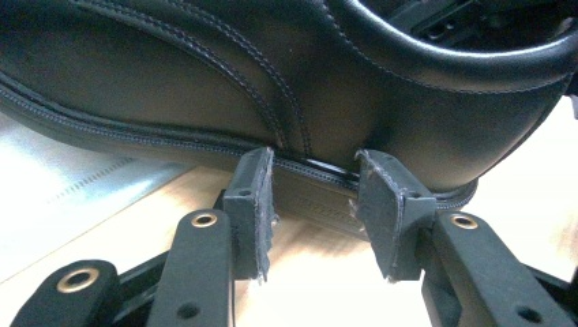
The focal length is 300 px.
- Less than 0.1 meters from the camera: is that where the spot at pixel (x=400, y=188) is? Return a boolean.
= true
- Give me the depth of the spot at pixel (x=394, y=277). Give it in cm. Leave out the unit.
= 7.9
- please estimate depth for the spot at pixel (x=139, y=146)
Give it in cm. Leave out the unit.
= 11.2
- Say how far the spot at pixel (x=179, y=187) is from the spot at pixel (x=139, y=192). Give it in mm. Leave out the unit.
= 20
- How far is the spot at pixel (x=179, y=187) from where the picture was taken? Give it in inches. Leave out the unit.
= 6.5
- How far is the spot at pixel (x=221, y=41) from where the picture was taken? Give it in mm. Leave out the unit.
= 84
